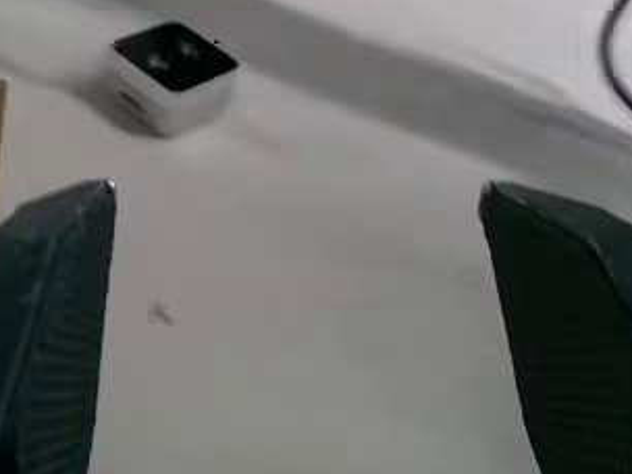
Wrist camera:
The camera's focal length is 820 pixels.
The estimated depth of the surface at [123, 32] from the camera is 13.6 in.
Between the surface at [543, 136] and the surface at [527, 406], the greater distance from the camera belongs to the surface at [543, 136].
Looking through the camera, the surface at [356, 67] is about 14.9 in away.
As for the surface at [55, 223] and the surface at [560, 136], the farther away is the surface at [560, 136].
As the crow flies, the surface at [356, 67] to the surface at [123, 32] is 4.2 in.
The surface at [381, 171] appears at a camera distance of 12.9 in.
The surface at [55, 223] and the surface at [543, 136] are 12.7 in apart.
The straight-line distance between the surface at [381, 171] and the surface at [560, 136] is 4.0 in.
